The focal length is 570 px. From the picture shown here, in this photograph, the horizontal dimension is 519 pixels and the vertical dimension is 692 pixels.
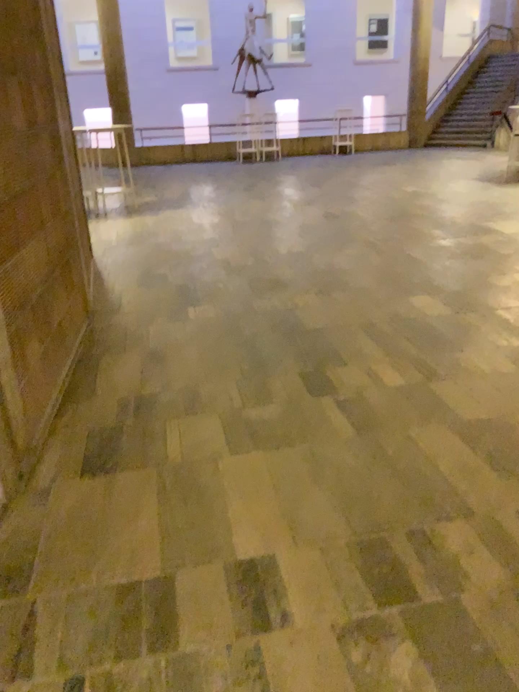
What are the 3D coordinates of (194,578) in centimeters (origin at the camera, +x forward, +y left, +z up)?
(184, 20, -77)

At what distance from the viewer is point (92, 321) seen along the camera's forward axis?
4.11 m

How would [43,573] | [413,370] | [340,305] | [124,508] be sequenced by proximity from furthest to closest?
[340,305] > [413,370] > [124,508] > [43,573]

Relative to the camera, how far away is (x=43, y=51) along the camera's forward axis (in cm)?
349

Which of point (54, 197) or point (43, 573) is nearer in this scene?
point (43, 573)

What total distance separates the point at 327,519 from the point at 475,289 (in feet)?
9.77

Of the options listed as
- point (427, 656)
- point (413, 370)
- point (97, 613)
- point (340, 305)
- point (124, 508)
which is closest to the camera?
point (427, 656)

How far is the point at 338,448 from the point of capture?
250cm

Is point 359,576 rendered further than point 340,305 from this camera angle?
No

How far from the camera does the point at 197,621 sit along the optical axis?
1.68 m

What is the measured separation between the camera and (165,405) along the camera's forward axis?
2.95 metres

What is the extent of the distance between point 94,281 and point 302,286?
70.5 inches

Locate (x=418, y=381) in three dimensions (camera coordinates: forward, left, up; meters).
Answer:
(3.05, -0.86, -0.23)

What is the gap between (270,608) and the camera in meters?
1.71

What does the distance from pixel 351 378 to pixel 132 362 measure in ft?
4.32

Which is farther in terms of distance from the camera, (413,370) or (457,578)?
(413,370)

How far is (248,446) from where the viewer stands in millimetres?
2559

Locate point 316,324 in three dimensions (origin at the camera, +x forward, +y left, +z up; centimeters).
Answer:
(387, -39, 10)

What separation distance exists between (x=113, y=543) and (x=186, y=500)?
323 millimetres

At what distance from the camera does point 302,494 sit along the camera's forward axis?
2211 millimetres

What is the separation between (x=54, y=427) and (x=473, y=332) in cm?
257

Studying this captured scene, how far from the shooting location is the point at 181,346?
365 cm

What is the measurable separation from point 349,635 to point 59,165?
3.29m
